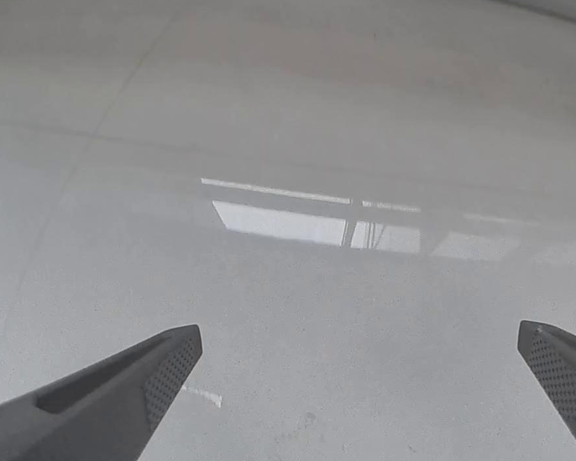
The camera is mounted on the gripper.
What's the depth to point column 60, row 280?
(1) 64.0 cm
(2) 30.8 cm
2
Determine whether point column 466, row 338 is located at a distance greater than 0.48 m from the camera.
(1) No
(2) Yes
1
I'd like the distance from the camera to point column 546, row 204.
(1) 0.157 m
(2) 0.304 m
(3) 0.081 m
2
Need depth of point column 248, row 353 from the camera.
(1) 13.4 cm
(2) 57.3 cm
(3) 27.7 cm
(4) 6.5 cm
3
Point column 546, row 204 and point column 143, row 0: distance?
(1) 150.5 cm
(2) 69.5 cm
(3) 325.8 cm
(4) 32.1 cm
2
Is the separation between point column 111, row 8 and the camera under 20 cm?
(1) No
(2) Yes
1
